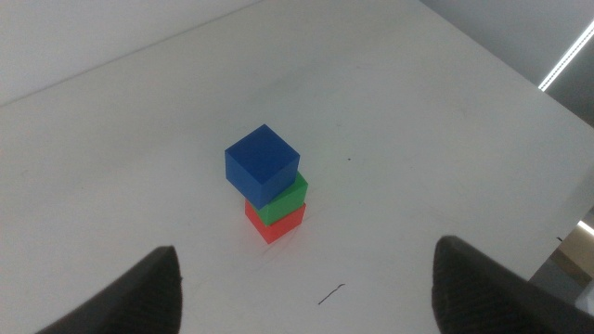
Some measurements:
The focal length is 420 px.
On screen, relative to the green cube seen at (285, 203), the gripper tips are lower.
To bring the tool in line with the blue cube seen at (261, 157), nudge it left.
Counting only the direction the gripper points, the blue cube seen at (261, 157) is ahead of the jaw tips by 11 inches.
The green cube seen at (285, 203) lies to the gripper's left.
